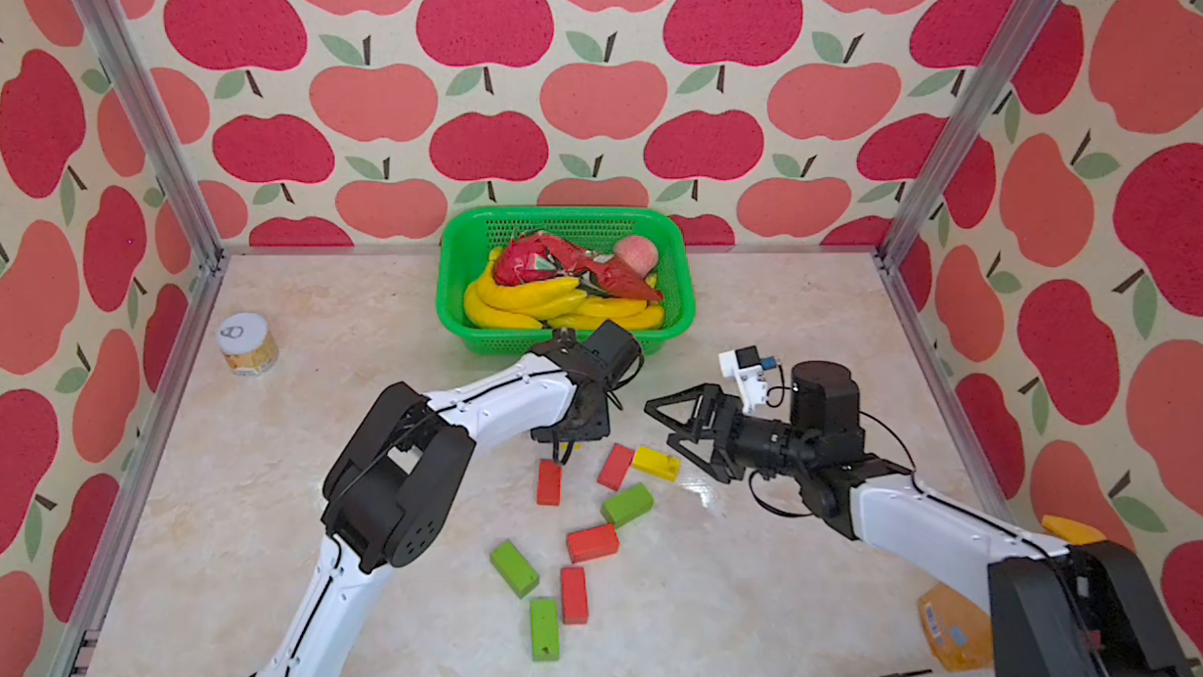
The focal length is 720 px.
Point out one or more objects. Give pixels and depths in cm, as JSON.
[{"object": "red block", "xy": [574, 580], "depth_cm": 86.3}, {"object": "red snack packet", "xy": [525, 258], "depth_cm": 110.4}, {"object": "green block", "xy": [509, 561], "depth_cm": 87.9}, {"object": "green block", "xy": [544, 630], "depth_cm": 82.6}, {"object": "pink peach toy", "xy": [640, 251], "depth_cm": 113.8}]
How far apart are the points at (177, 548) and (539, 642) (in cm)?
46.8
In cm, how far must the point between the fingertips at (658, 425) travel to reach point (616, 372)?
9.1
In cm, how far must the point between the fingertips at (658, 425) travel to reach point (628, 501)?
12.8
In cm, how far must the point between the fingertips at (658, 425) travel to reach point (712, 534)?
17.8
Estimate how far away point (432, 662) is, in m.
0.819
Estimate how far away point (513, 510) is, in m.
0.940
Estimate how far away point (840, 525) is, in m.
0.670
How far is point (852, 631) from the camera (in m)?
0.848
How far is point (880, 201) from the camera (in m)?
1.200
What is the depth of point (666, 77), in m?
1.039
